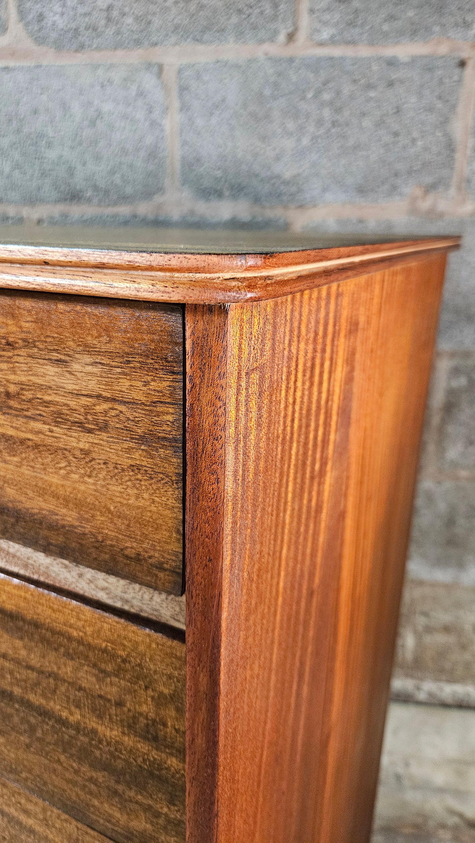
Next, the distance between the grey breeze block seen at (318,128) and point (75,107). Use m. 0.41
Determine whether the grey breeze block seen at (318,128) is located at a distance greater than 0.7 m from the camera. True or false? True
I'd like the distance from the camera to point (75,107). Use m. 1.40
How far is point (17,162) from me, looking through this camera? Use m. 1.47
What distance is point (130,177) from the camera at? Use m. 1.41
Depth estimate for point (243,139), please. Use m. 1.34
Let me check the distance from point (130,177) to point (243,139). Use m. 0.21
